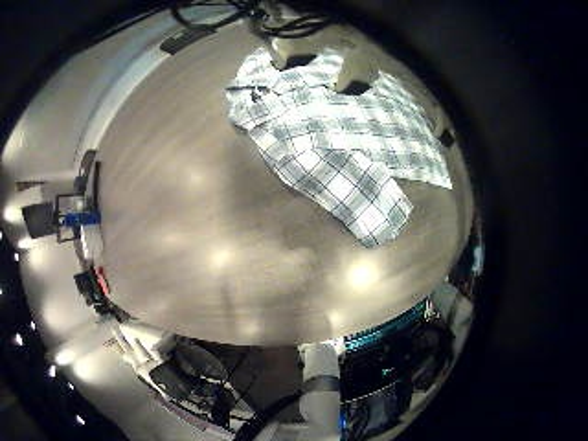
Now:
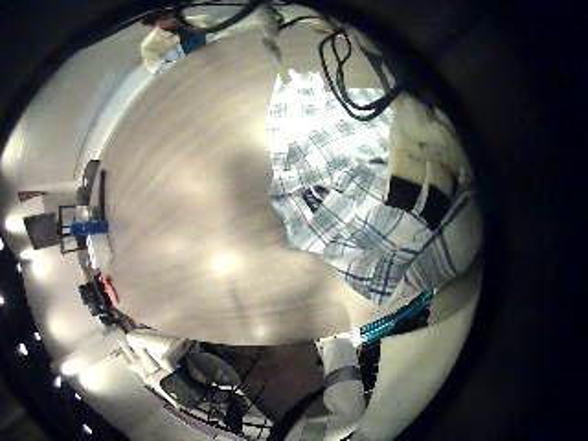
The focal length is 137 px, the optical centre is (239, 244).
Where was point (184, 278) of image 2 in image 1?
[172, 272]
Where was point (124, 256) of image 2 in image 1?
[114, 247]
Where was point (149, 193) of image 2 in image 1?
[141, 185]
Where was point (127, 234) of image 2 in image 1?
[119, 225]
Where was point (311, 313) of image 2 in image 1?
[297, 315]
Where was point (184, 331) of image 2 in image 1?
[172, 325]
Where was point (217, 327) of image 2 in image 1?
[204, 323]
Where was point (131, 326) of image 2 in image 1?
[125, 316]
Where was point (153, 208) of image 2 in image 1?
[144, 200]
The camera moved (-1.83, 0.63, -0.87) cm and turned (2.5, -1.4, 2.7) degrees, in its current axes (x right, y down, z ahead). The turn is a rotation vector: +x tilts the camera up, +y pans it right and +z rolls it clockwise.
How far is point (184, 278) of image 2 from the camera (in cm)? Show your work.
In image 1: (172, 272)
Lens distortion: small
With the camera's turn undone = (172, 272) rotated by (-2.5, 1.4, -2.7) degrees = (177, 281)
Shift in x = 177 - 184 = -7 px, too small to triangulate
Depth by eye: about 36.2 cm
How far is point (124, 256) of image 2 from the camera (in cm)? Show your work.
In image 1: (114, 247)
Lens distortion: too large to triangulate
Depth by eye: about 51.6 cm
